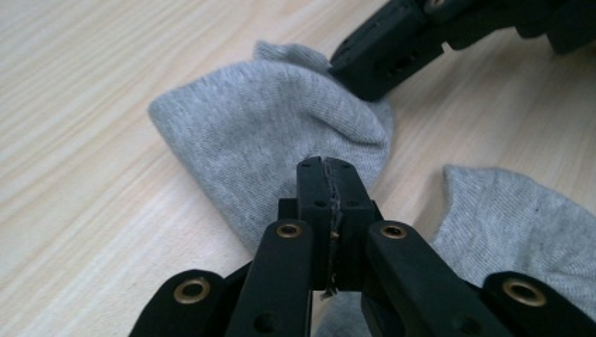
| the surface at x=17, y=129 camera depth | 15.1 centimetres |
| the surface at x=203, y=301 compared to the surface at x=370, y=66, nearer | the surface at x=203, y=301 |
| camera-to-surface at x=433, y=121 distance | 13.8 centimetres |
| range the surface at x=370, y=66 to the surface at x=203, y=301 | 10.2 centimetres |
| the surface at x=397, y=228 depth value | 7.0 centimetres |
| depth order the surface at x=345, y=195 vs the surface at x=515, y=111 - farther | the surface at x=515, y=111 |
